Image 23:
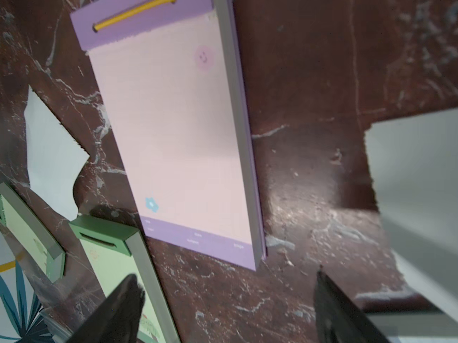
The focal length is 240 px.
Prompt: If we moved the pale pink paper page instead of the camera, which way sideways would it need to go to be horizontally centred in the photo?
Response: Right

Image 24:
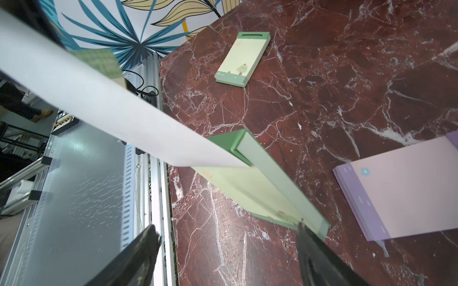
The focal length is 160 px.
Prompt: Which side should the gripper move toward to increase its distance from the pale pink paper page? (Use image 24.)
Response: Left

